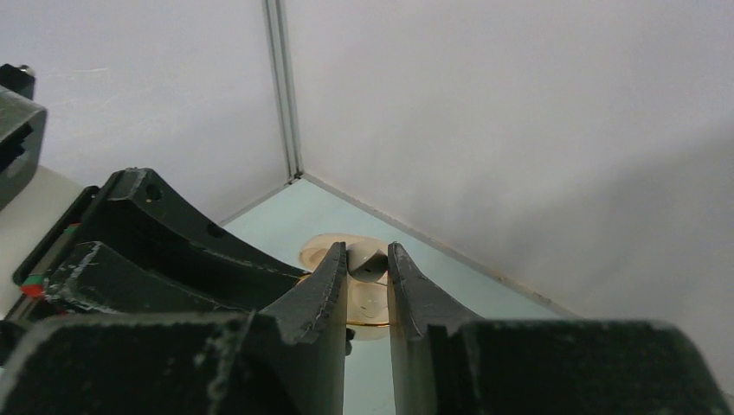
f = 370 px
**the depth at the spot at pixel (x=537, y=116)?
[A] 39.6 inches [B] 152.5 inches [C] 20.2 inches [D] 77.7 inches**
C

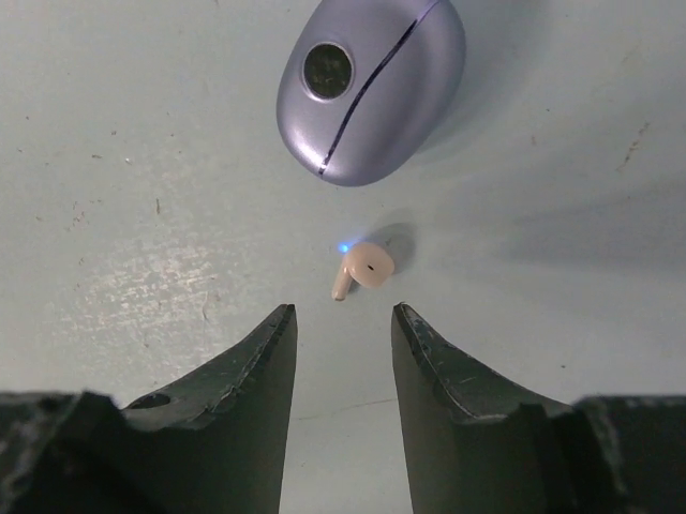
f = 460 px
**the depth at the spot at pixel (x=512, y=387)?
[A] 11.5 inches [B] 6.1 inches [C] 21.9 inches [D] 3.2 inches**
D

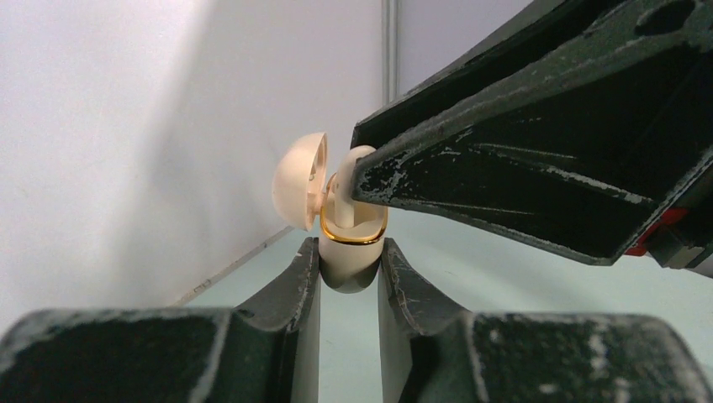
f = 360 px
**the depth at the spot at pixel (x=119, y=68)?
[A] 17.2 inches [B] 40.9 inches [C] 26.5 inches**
A

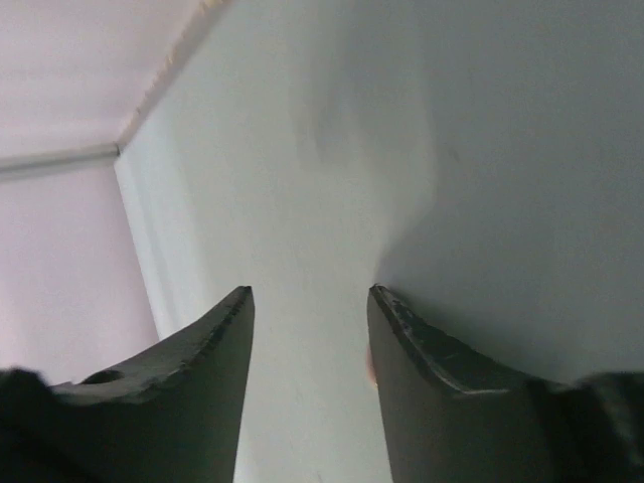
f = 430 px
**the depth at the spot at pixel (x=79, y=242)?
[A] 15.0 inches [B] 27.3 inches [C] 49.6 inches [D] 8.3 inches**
B

